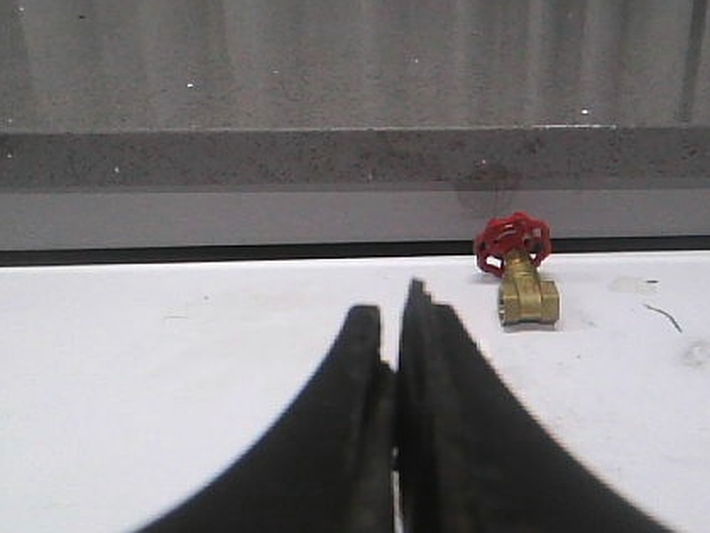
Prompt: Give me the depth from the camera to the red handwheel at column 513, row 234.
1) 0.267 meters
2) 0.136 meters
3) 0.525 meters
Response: 3

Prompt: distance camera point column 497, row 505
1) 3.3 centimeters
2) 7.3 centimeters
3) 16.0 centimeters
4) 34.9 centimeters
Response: 2

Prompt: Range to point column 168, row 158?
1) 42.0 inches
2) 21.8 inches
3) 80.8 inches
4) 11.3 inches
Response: 2

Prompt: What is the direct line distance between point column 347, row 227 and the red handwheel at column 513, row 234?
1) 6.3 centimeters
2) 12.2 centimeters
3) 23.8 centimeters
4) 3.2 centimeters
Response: 2

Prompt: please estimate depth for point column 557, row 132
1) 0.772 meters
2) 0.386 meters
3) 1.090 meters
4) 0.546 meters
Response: 4

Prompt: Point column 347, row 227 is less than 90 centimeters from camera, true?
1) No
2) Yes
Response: 2

